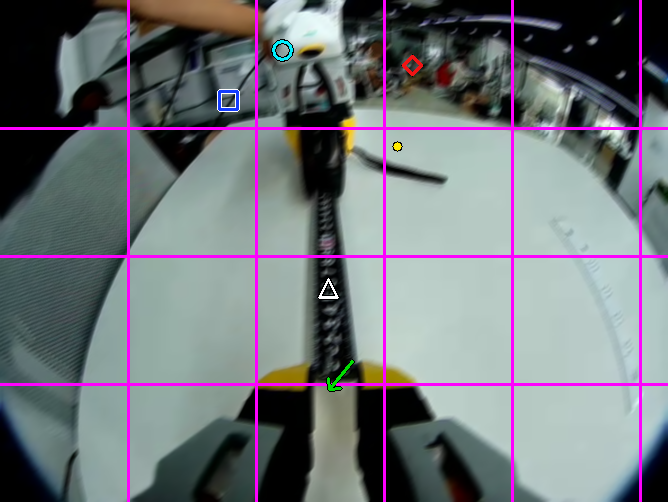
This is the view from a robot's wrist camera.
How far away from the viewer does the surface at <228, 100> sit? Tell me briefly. Approximately 97cm.
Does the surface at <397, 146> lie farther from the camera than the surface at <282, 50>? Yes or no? Yes.
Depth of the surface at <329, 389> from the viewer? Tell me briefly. Roughly 13cm from the viewpoint.
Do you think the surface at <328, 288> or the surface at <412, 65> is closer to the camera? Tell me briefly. the surface at <328, 288>
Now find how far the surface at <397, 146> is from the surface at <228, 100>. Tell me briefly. About 108cm.
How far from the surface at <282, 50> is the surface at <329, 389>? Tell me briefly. Estimated: 30cm.
